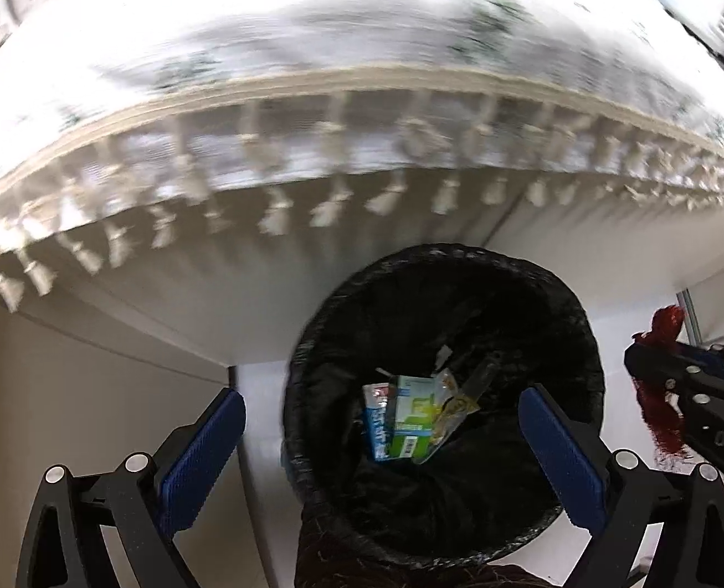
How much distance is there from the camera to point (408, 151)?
5.57 inches

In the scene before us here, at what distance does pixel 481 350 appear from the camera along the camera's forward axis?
1.310 feet

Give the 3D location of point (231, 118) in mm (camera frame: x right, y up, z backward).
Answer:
(-48, 64, -106)

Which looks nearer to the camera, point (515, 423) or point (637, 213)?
point (637, 213)

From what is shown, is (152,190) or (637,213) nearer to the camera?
(152,190)

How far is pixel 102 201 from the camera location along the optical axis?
11.7 centimetres

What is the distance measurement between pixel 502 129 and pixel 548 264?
0.316 metres

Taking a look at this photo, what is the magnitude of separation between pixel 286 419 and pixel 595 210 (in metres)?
0.336

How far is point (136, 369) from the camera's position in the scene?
380 mm

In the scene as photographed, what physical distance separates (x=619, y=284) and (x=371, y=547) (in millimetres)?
707

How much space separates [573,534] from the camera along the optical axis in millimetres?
692

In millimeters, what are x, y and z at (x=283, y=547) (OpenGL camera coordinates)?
(-216, -665, -701)

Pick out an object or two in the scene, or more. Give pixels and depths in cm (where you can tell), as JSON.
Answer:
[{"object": "green carton", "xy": [411, 423], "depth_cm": 40.5}, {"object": "blue packet", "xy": [375, 427], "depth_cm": 43.0}, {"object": "black bag", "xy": [327, 355], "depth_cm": 28.2}, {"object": "red mesh", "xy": [660, 423]}, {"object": "clear wrapper", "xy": [455, 406]}]

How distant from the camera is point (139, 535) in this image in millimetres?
42

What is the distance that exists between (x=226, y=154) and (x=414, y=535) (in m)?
0.307

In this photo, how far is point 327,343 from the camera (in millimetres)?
277

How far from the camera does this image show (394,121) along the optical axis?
0.125 m

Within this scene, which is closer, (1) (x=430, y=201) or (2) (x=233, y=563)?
(1) (x=430, y=201)
